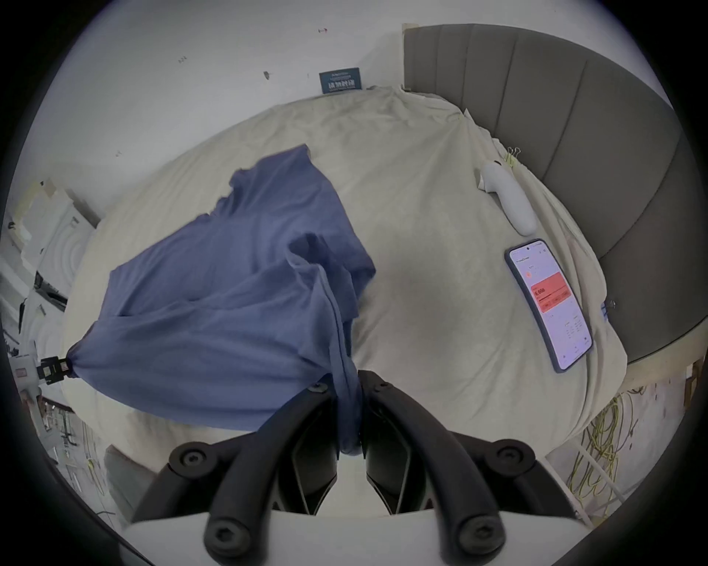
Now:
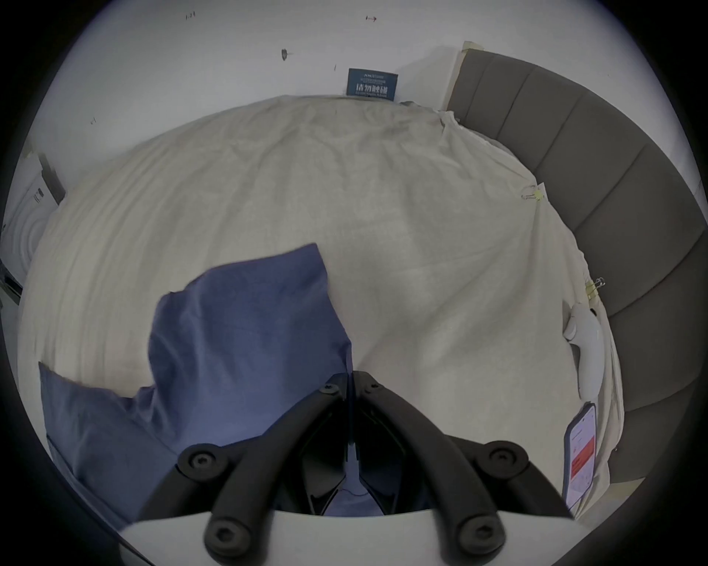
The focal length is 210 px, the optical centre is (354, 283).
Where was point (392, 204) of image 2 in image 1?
[335, 145]
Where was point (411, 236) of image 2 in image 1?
[342, 154]
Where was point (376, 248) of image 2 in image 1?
[323, 162]
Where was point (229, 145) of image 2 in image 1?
[244, 143]
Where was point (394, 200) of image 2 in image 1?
[337, 143]
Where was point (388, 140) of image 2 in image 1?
[342, 116]
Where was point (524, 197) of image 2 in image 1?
[449, 123]
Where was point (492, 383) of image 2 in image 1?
[389, 201]
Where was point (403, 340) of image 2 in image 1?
[332, 188]
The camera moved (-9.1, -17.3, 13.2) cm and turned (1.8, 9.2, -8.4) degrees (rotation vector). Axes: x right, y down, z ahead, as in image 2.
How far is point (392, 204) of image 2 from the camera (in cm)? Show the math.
Same point in image 1: (335, 145)
Lens distortion: too large to triangulate
Depth by eye ≈ 20.7 cm
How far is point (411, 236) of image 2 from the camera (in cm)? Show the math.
Same point in image 1: (342, 154)
Lens distortion: too large to triangulate
Depth by eye ≈ 18.8 cm
